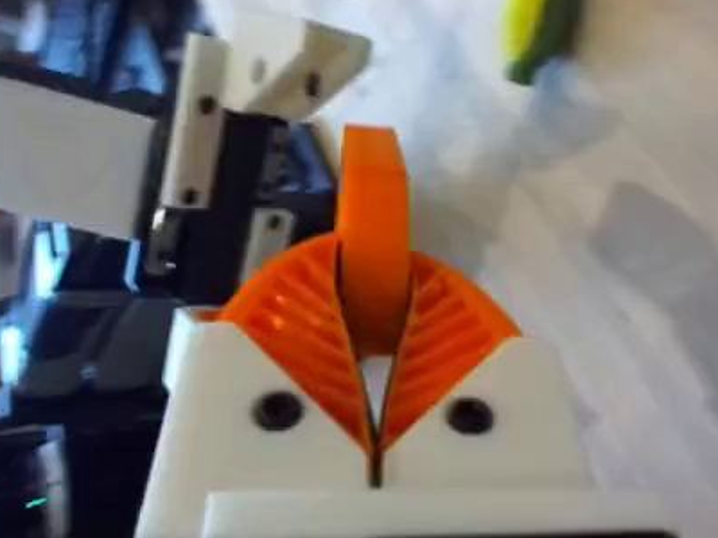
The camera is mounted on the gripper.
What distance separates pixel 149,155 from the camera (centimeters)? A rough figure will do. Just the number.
29
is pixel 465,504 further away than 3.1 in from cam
Yes.
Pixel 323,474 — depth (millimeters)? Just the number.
126
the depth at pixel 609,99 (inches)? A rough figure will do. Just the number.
13
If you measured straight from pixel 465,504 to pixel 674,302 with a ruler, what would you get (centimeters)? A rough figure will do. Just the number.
23
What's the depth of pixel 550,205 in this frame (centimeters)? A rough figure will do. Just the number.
36
